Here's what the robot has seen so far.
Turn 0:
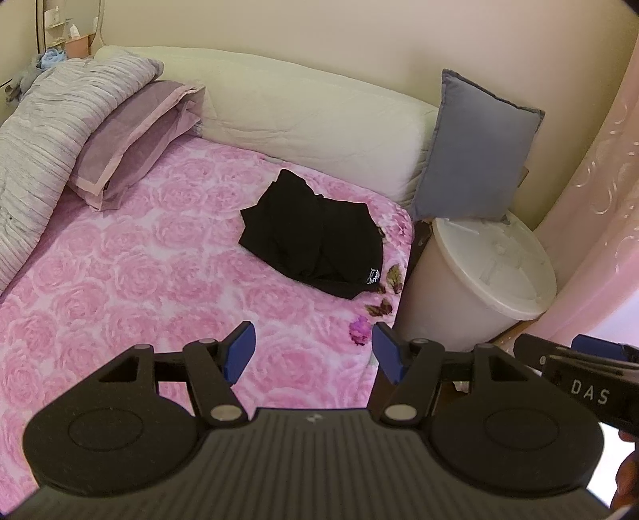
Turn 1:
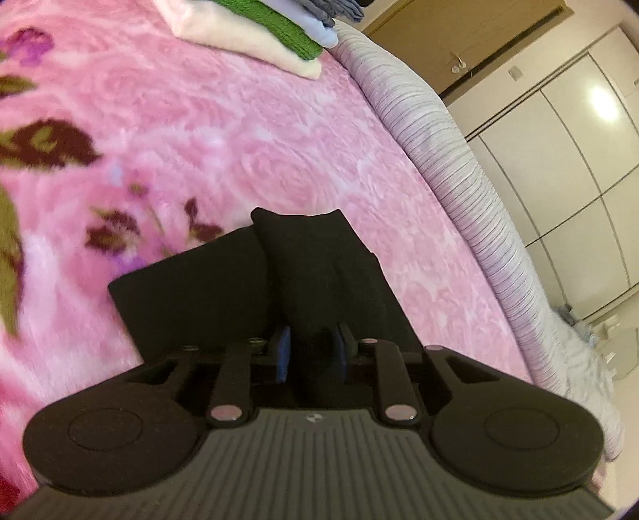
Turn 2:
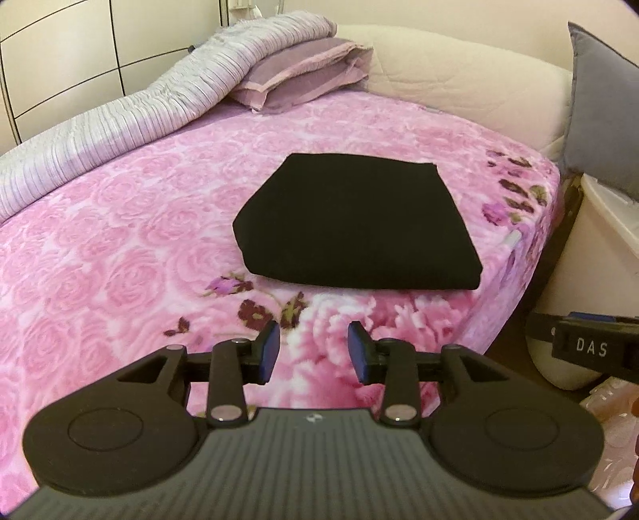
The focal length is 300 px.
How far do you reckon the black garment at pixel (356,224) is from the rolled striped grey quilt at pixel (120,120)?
Around 739mm, point to point.

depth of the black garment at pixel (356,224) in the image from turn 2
It's roughly 320mm from the lens.

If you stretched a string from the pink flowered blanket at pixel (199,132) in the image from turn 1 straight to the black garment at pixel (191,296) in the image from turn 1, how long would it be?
It's about 129mm.

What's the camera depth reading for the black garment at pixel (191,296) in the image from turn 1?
Estimated at 127mm.

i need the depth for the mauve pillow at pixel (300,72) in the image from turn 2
Somewhere near 814mm.

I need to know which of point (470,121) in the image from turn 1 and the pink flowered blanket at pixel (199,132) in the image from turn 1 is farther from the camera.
My answer is point (470,121) in the image from turn 1.

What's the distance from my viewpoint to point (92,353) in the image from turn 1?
Somewhere near 86mm.

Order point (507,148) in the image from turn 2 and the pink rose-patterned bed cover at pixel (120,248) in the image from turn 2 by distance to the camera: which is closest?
The pink rose-patterned bed cover at pixel (120,248) in the image from turn 2 sits closer.

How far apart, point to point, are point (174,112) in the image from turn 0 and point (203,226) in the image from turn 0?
Roughly 436mm in a straight line.

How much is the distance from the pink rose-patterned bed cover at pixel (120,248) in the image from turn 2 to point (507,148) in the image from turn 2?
The distance is about 825mm.

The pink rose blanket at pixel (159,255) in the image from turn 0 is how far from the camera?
614mm or so.

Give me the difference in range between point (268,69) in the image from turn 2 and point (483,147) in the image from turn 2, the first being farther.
191mm farther.

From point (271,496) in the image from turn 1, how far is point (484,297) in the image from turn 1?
668mm

